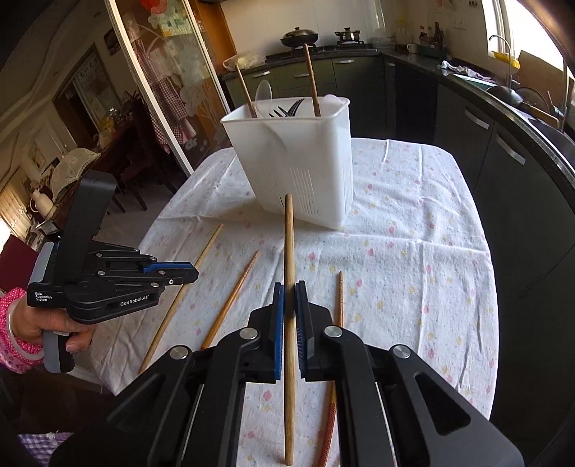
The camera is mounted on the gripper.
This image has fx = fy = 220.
Depth estimate for the spot at pixel (268,254), please. Use a full sentence.
Looking through the camera, the spot at pixel (268,254) is about 0.287 m away.
Depth estimate for the spot at pixel (319,404), please. Use a full sentence.
Looking through the camera, the spot at pixel (319,404) is about 0.163 m away.
Depth estimate for the spot at pixel (397,206), please. Use a full sentence.
Looking through the camera, the spot at pixel (397,206) is about 0.287 m away.
